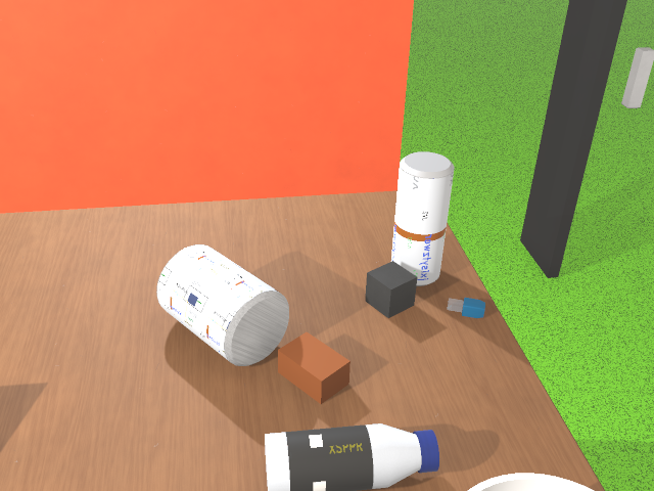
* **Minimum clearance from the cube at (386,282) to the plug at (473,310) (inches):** 1.3 in
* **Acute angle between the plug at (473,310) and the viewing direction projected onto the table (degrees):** 76 degrees
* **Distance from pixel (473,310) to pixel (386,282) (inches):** 3.6 in
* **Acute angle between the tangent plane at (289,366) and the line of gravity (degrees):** 1 degree
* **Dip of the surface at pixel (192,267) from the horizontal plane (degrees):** 21 degrees
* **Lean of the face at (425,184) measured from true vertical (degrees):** 0 degrees
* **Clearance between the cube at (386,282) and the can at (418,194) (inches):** 0.5 in
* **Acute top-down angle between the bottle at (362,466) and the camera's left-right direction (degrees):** 8 degrees
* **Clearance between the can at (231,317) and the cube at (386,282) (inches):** 3.9 in
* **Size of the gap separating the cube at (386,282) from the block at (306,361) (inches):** 3.7 in
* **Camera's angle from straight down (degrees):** 57 degrees
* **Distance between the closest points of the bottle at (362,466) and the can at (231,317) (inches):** 3.7 in
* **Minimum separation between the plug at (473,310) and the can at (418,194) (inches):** 1.4 in
